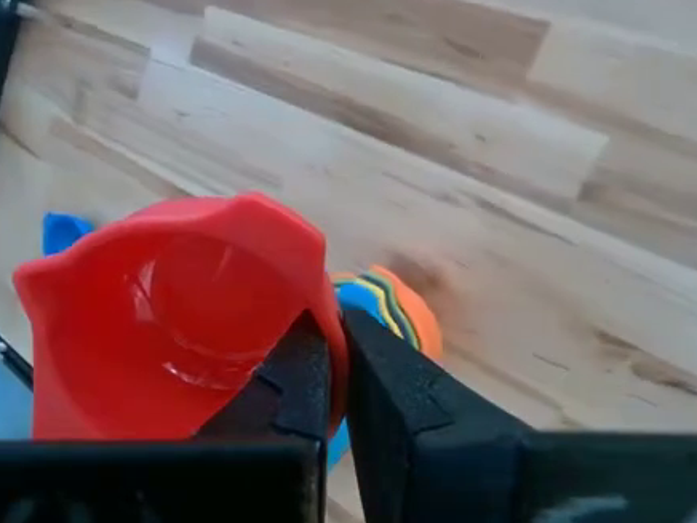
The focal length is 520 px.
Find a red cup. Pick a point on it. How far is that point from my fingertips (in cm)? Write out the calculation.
Where the fingertips would meet: pixel (336, 329), depth ~ 10.9 cm
Red cup: pixel (165, 304), depth ~ 12.4 cm
Forward = object depth - fingertip depth = 12.4 - 10.9 = 1.5 cm
Right of the fingertips ~ -3.9 cm
Down from the fingertips ~ -0.3 cm
Total distance = sqrt(forward**2 + right**2 + down**2) = sqrt(1.5**2 + (-3.9)**2 + (-0.3)**2) = 4.2 cm
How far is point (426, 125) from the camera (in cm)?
30.1
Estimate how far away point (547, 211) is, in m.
0.269
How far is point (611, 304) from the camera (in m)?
0.256
